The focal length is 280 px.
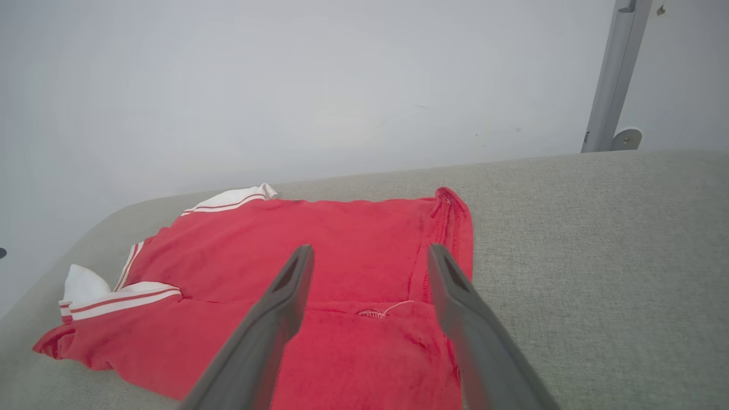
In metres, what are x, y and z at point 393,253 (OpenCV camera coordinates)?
(0.028, 0.049, 0.272)

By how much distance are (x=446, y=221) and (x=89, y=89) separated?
0.788m

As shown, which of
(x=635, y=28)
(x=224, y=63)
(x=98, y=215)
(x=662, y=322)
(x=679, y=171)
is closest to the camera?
(x=662, y=322)

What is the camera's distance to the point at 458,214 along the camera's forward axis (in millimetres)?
283

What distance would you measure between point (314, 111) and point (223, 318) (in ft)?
1.291

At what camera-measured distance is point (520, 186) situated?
298 mm

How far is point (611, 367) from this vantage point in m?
0.166

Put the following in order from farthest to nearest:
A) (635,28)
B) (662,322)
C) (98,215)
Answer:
(98,215), (635,28), (662,322)

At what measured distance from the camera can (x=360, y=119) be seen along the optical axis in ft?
1.723

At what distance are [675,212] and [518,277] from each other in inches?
6.20

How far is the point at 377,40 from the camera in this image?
1.396ft

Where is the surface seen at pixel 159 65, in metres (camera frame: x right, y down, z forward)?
(-0.388, -0.260, 0.515)

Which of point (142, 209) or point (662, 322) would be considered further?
point (142, 209)

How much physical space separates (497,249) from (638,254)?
4.11 inches

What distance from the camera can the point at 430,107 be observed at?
0.482 m

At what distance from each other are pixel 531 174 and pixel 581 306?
0.514ft

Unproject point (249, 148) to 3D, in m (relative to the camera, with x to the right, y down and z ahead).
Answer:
(-0.259, -0.121, 0.625)

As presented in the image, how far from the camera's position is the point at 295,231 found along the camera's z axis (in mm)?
335

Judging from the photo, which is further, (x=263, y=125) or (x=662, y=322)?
(x=263, y=125)

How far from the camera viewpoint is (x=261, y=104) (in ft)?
1.780

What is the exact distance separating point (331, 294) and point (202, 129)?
546 mm

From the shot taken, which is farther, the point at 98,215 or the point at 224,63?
the point at 98,215

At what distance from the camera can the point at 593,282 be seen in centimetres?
20.6
